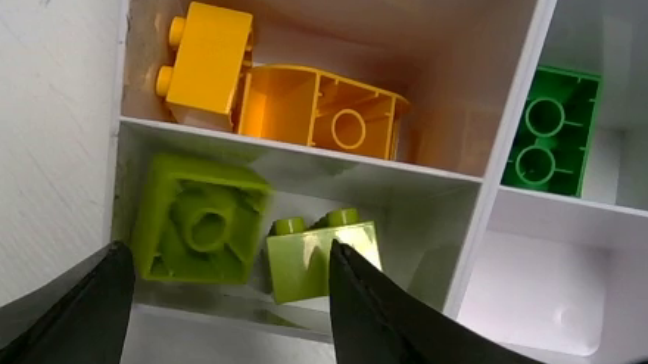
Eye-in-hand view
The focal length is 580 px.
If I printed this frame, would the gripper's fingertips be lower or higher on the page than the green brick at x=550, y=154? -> lower
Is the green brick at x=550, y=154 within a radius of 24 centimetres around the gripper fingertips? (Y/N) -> Y
